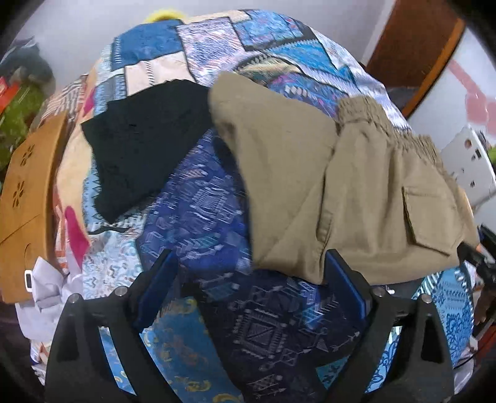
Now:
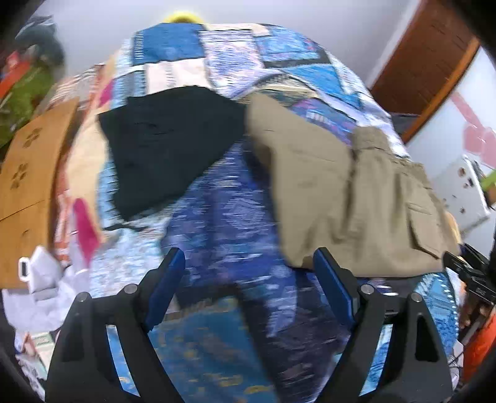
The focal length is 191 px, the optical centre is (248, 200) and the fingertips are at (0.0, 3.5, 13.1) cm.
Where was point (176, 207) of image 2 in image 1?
[153, 204]
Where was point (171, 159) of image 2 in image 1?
[150, 156]
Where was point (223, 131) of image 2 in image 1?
[200, 120]
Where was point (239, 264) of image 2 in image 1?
[201, 261]
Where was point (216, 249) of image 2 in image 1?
[181, 244]
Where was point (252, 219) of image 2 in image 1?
[217, 208]
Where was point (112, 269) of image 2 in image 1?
[100, 271]
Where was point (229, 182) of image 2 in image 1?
[198, 171]
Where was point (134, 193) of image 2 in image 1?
[114, 195]
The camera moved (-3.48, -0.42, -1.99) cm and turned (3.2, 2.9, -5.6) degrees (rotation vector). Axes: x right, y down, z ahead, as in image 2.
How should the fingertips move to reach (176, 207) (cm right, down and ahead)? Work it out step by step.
In image 1: (153, 204)
Lens distortion: too large to triangulate
Depth by eye ~ 21.2 cm
Right of the camera ~ -8.4 cm
Down from the camera ~ 0.8 cm
Offset = (right, down, depth) - fingertips = (-8.4, 0.8, 21.2) - (0.0, 3.5, 13.1) = (-8.4, -2.7, 8.1) cm
Between the fingers? no
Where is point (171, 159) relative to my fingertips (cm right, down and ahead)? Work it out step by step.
In image 1: (150, 156)
Lens distortion: too large to triangulate
Depth by eye ~ 26.7 cm
Right of the camera ~ -11.6 cm
Down from the camera ~ -6.1 cm
Offset = (right, down, depth) - fingertips = (-11.6, -6.1, 26.7) - (0.0, 3.5, 13.1) = (-11.6, -9.6, 13.6) cm
Between the fingers? no
